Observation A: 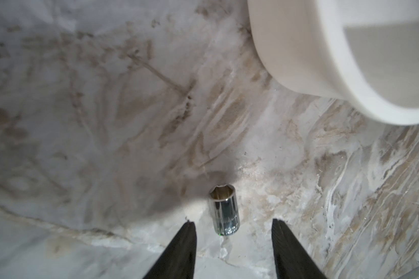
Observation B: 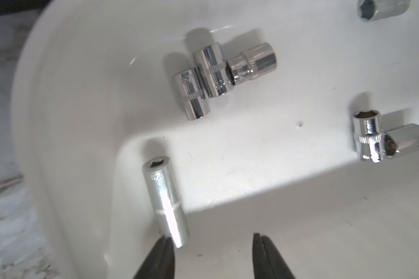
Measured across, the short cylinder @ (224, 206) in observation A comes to 1.8 centimeters.
